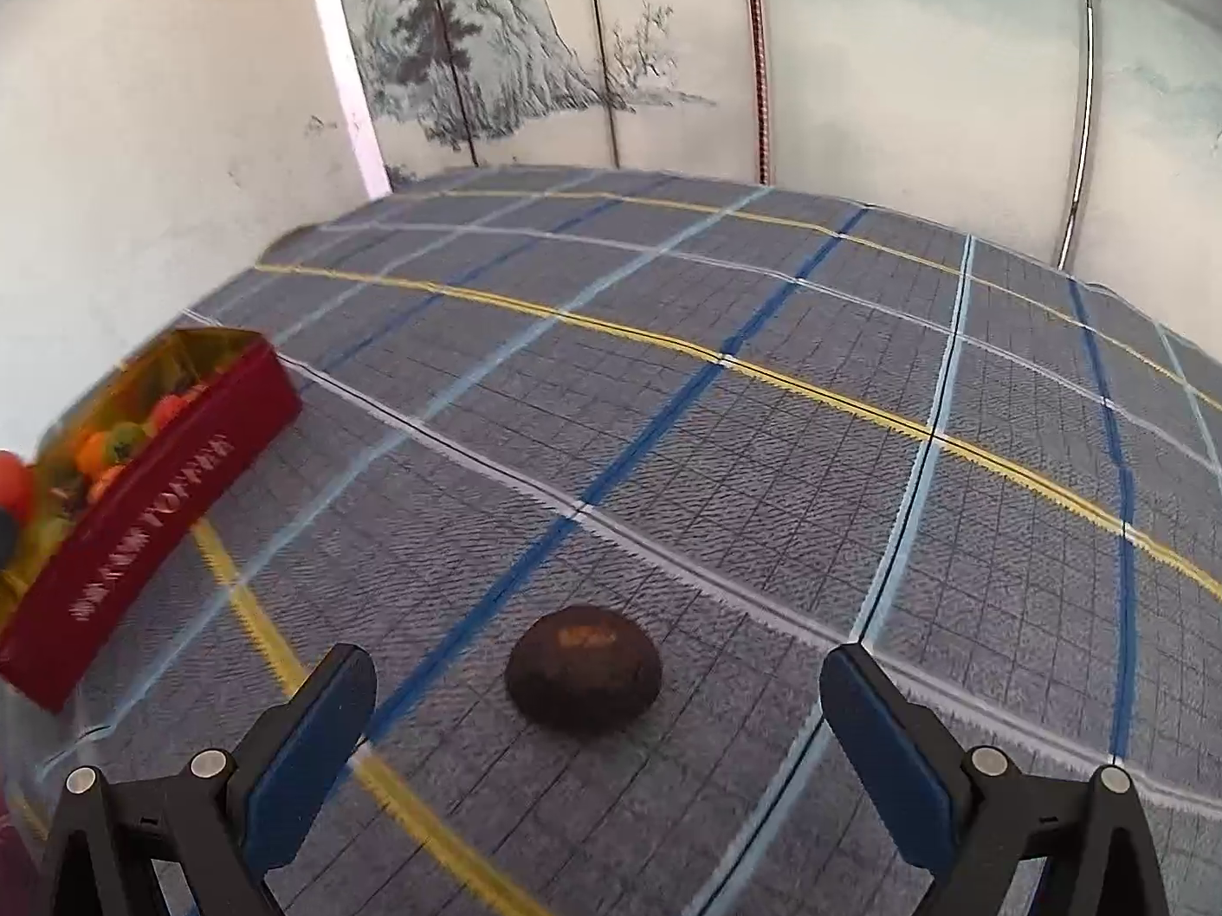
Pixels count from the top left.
In this picture, how far from the camera is the dark brown fruit at x=585, y=670?
a: 20 in
b: 8 in
c: 12 in
d: 5 in
d

Quick one: is the dark brown fruit at x=585, y=670 under 0.7 in wide?
a: Yes
b: No
b

